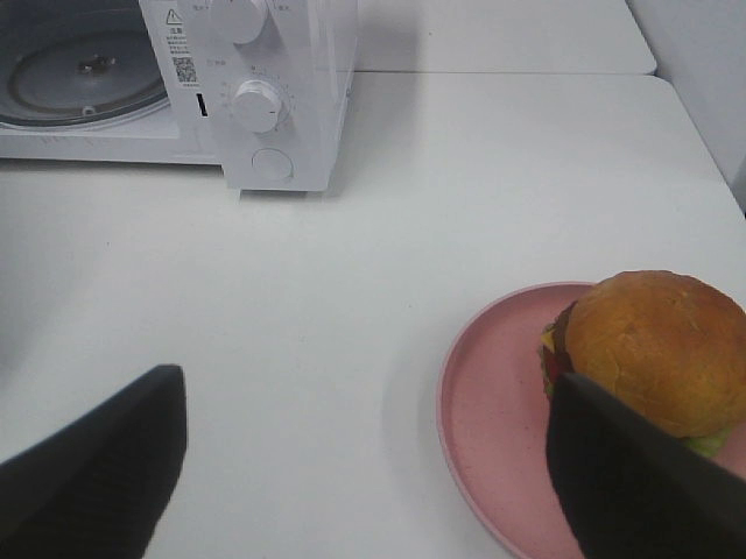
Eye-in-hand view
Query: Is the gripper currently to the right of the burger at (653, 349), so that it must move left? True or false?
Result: False.
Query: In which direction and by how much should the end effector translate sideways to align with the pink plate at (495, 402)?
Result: Right by 8.3 centimetres.
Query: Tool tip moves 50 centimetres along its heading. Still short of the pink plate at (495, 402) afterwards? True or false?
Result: False.
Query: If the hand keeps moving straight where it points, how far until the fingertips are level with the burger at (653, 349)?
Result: Approximately 15.6 centimetres.
